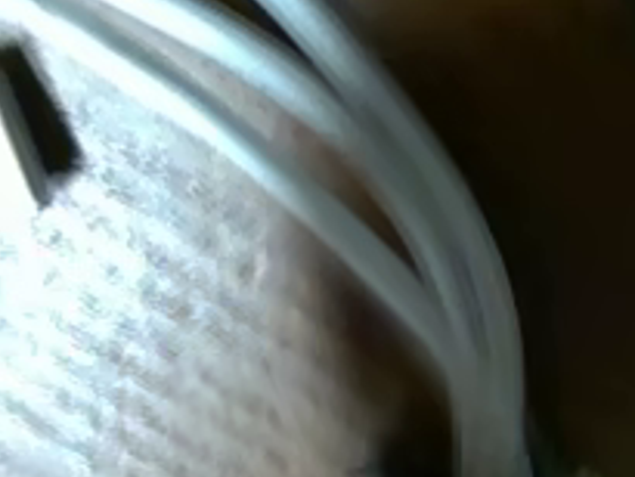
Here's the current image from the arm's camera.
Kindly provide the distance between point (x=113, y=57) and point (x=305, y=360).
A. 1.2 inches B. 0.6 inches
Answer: A
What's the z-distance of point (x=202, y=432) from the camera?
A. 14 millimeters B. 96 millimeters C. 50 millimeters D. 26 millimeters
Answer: B
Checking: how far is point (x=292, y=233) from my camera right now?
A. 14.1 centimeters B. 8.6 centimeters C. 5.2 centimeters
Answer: B
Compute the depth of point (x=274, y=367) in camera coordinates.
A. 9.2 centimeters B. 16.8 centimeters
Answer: A
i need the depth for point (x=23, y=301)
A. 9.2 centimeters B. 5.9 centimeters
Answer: A
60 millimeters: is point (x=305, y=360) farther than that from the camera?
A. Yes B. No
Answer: A
